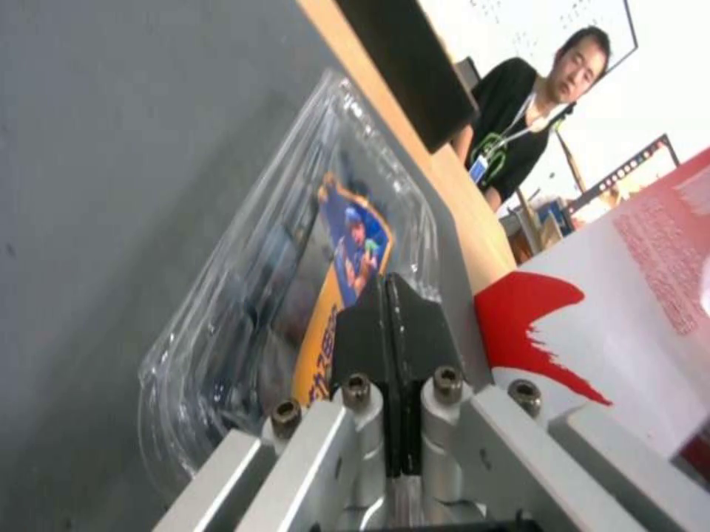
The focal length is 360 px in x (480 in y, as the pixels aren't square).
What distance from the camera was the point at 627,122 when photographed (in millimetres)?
2491

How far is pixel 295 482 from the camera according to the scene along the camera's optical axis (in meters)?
0.072

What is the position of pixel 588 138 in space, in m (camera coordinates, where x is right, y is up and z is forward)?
(1.687, 0.710, 2.576)

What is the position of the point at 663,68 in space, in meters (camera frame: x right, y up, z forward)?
(1.997, 0.979, 2.311)

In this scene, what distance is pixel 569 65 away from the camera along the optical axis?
160.4cm

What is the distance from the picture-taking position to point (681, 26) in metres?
2.194

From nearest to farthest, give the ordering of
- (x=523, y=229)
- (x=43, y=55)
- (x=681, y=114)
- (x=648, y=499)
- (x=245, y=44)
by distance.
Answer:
(x=648, y=499), (x=43, y=55), (x=245, y=44), (x=523, y=229), (x=681, y=114)

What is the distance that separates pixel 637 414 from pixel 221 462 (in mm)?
283

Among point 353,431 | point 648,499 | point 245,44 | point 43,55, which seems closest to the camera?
point 648,499

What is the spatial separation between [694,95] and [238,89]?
3.269 m

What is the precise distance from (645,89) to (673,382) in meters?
2.910

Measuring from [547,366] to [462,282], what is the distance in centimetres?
10.5

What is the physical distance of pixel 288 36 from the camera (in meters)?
0.279

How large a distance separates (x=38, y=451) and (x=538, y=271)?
1.210ft

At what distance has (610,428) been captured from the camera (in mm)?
78

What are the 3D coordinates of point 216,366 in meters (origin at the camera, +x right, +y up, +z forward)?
(-0.046, -0.024, 0.121)

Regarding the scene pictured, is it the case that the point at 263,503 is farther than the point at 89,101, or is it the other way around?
the point at 89,101

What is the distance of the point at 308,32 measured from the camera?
1.040 ft

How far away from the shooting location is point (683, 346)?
0.244 m

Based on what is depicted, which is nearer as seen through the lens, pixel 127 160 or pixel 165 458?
pixel 165 458

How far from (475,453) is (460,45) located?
2.609m

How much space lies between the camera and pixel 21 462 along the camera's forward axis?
76 millimetres

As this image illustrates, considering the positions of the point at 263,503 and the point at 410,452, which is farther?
the point at 410,452
